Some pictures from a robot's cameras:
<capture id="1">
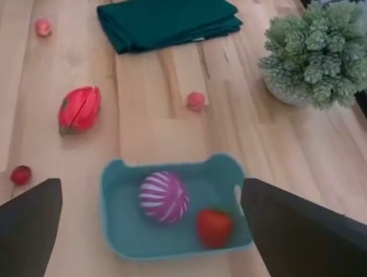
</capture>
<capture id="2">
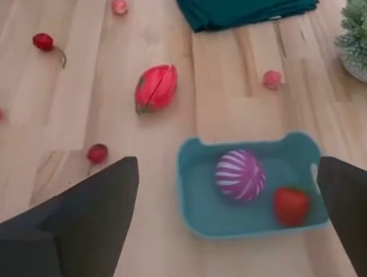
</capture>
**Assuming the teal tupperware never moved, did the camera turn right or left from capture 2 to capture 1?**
right

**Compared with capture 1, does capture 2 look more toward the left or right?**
left

